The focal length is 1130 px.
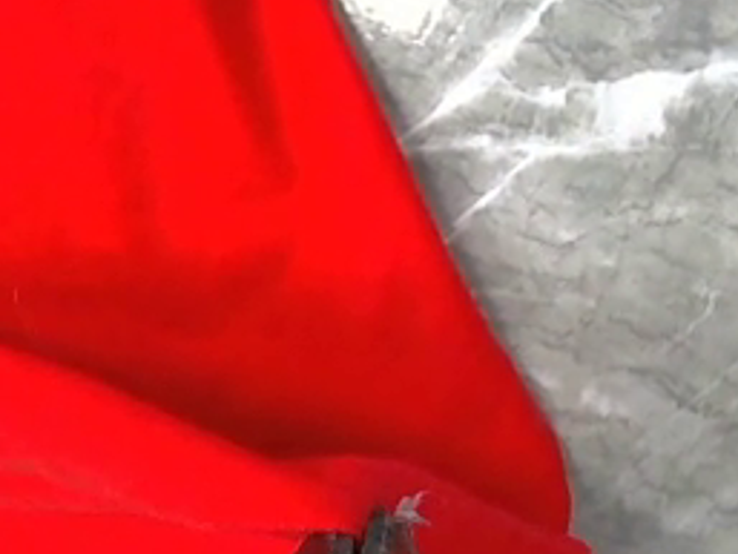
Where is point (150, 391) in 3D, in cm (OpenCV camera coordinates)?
(-4.7, 2.5, 24.5)

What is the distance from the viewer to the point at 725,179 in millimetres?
227

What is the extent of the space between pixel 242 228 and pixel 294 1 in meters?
0.05

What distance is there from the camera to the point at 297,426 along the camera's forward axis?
241mm

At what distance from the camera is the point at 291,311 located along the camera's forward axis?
0.24m

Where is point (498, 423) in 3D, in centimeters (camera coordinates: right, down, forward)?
(2.7, 3.1, 23.5)

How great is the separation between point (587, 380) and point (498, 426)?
0.069 feet

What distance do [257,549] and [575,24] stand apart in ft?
0.42

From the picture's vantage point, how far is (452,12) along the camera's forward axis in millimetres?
234

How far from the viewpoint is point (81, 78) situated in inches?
9.49

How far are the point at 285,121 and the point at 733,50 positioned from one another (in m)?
0.09

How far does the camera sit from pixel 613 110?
0.23 m

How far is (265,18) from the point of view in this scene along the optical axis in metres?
0.24

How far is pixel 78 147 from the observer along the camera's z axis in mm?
242

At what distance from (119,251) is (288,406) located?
0.05 metres

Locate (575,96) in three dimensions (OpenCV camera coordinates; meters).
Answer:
(0.042, -0.036, 0.231)

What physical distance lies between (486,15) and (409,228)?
45mm

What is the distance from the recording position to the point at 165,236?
0.24 meters
